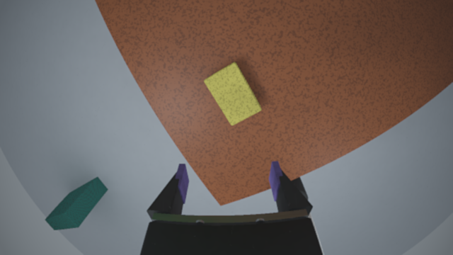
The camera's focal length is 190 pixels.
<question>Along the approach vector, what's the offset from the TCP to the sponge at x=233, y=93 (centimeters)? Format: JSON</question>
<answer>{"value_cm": 23.5}</answer>
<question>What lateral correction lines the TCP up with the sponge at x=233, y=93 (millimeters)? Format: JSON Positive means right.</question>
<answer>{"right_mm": 13}</answer>
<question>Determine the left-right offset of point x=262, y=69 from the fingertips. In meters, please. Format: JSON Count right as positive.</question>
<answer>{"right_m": 0.075}</answer>
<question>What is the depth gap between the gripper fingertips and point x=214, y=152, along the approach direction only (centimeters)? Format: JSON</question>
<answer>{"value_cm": 25.3}</answer>
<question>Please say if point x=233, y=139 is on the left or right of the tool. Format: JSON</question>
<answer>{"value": "right"}</answer>
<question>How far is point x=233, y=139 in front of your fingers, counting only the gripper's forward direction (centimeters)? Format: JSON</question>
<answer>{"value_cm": 25.4}</answer>
